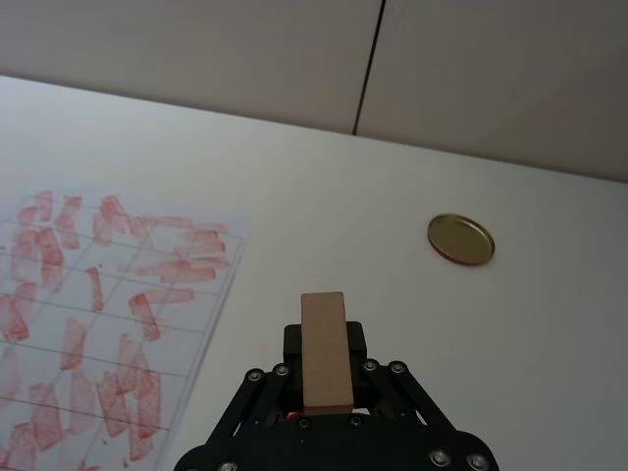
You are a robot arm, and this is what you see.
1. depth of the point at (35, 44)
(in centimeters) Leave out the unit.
44.3
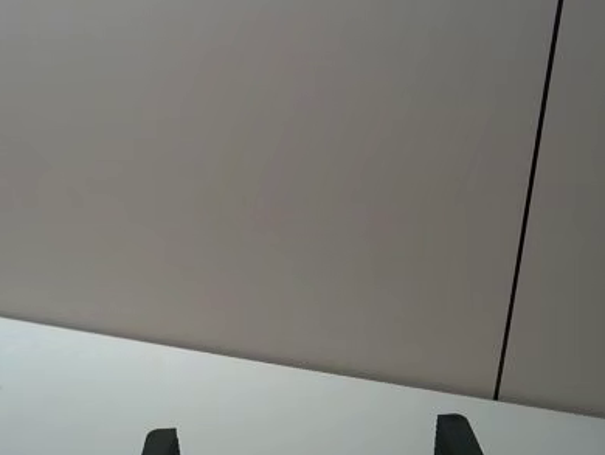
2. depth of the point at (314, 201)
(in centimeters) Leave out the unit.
64.0
